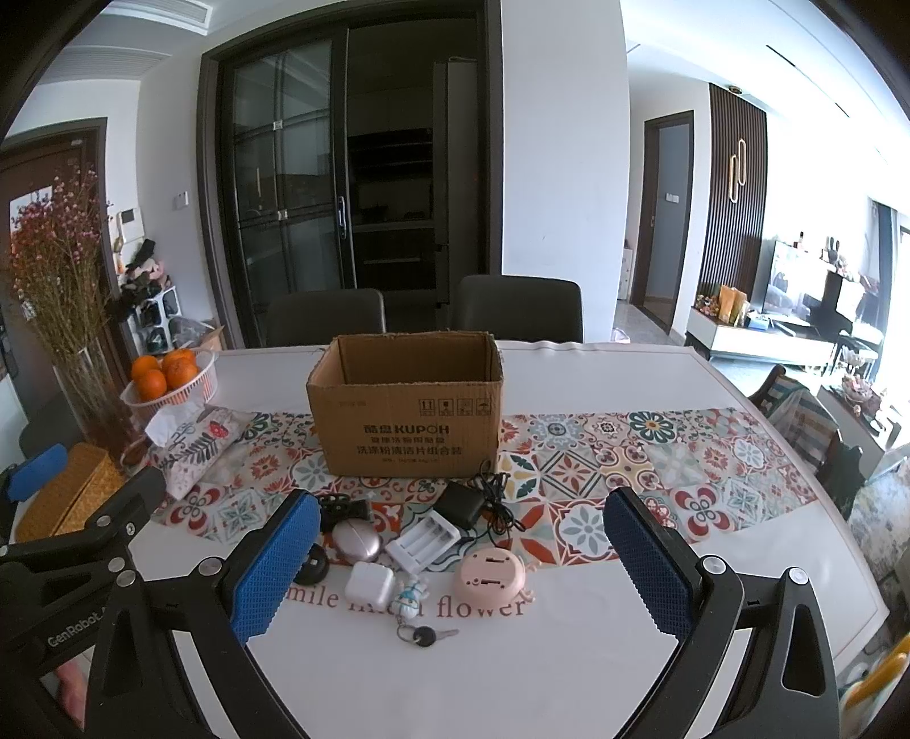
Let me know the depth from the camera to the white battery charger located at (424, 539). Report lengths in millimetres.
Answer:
368 millimetres
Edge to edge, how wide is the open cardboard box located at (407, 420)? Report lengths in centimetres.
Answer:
22.5 centimetres
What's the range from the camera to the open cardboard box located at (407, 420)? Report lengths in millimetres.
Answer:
401 millimetres
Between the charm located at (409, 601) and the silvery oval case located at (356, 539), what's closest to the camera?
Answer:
the charm
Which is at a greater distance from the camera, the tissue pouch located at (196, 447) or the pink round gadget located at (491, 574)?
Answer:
the tissue pouch
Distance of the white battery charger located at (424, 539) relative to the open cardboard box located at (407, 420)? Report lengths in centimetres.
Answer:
13.8 centimetres
